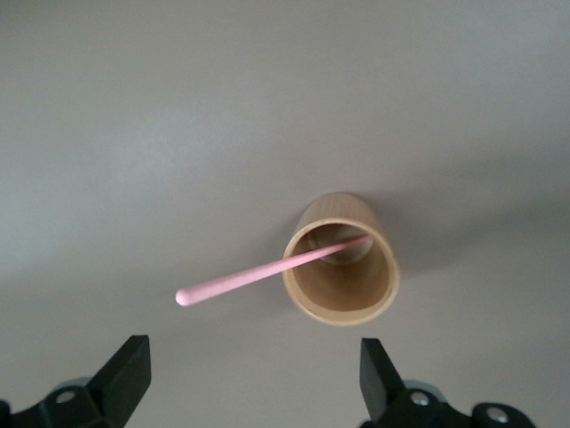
### If I drew a straight line from point [22, 337] to the tan wooden cup located at [340, 262], how long would it be? Tell me briefly. Answer N/A if you can't see it.
425 mm

### For this image, determine the depth of point [230, 283]. Tell me briefly.
Looks like 204 mm.

### Length of the straight line joining point [263, 44] and point [234, 283]? Tell me briefly.
~245 mm

### At which pixel can you see the chopstick, and how far away, in millimeters? Answer N/A if you can't see it.
[263, 270], 228 mm

